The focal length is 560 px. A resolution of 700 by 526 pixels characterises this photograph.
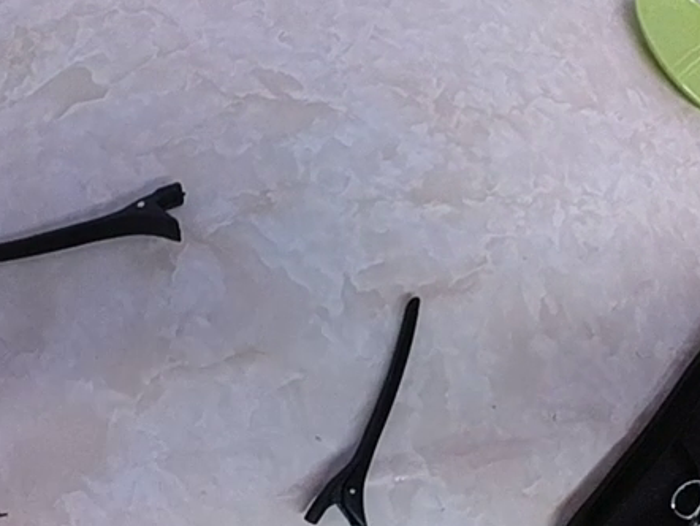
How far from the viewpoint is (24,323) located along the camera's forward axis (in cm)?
22.2

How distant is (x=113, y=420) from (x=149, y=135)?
0.137 metres

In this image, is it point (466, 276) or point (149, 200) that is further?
point (466, 276)

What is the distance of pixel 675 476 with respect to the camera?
270 mm

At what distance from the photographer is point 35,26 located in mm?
265

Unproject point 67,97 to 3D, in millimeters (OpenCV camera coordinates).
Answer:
(-148, -86, 258)

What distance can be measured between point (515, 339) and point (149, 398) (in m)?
0.182

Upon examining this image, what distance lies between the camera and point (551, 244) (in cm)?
30.5

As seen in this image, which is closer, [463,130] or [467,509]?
[467,509]

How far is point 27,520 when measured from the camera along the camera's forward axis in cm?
19.7

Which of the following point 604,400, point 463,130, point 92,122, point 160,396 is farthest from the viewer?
point 463,130

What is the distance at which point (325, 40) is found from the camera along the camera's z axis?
1.009ft

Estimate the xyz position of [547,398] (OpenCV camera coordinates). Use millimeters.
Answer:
(103, 71, 275)

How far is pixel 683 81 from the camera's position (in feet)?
1.223

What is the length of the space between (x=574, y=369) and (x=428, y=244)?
0.348ft

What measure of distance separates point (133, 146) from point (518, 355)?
0.728 ft

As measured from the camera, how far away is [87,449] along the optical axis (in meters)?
0.214

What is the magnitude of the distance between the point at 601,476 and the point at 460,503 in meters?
0.087

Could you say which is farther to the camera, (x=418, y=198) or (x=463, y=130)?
(x=463, y=130)

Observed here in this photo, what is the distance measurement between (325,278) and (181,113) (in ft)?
0.369

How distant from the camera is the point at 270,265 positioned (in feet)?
0.853

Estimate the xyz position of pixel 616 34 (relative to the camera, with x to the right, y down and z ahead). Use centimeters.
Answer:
(20.8, -18.8, 38.8)

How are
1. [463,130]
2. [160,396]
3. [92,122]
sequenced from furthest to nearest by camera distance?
1. [463,130]
2. [92,122]
3. [160,396]
